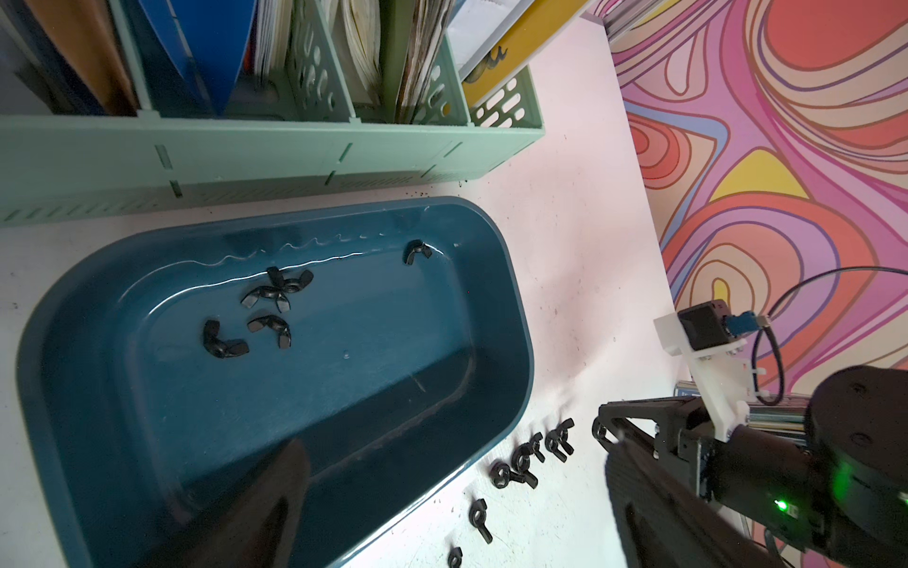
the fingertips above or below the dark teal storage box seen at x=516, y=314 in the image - Below
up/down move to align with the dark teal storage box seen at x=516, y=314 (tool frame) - Down: 48 mm
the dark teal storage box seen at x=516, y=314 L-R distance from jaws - Right: 48 mm
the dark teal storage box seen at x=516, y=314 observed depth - 251 mm
